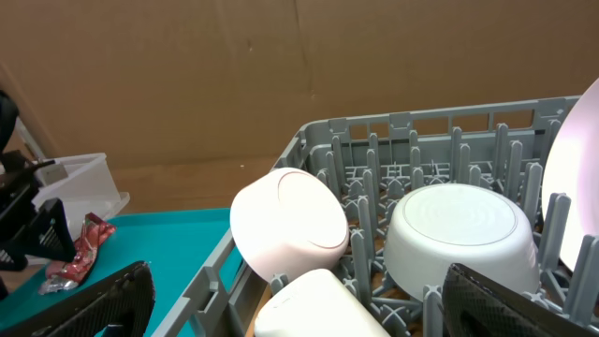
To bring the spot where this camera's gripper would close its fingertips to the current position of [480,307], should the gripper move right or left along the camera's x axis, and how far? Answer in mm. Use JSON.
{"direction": "right", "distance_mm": 47}

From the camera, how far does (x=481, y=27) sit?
483 mm

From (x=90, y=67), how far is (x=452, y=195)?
78.5cm

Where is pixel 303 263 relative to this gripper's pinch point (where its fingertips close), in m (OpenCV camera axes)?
(0.006, 0.039, 0.139)

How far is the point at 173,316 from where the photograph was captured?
195 millimetres

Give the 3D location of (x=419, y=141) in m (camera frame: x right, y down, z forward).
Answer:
(0.187, -0.039, 0.461)

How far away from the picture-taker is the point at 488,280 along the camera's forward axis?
0.08m

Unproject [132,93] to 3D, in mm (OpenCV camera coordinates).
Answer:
(-377, -170, 692)

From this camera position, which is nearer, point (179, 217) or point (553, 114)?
point (553, 114)

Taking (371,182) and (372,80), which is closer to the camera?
(371,182)

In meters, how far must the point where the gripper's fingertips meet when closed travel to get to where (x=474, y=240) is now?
0.17

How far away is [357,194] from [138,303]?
369 mm

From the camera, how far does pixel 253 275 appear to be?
0.937 ft

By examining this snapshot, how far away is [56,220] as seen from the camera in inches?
13.77

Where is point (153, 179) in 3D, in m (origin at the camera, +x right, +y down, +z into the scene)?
(-0.322, 0.027, 0.683)

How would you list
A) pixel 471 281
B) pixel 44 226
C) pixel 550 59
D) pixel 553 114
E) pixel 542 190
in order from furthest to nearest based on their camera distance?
pixel 550 59 > pixel 553 114 > pixel 44 226 > pixel 542 190 > pixel 471 281

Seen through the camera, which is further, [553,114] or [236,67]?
[236,67]

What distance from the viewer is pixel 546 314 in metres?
0.06

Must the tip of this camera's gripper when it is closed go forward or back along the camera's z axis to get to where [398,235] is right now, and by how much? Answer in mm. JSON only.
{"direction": "forward", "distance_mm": 144}

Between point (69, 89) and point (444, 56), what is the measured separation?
2.739 ft

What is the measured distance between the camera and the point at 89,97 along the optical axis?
0.73 metres

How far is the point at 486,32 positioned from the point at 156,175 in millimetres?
709

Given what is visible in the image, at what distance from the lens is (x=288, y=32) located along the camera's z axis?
1.807 ft

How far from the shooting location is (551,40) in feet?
1.54

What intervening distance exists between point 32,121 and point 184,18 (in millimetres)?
571

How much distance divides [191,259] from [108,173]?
285 mm

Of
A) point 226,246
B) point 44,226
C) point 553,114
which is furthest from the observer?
point 553,114
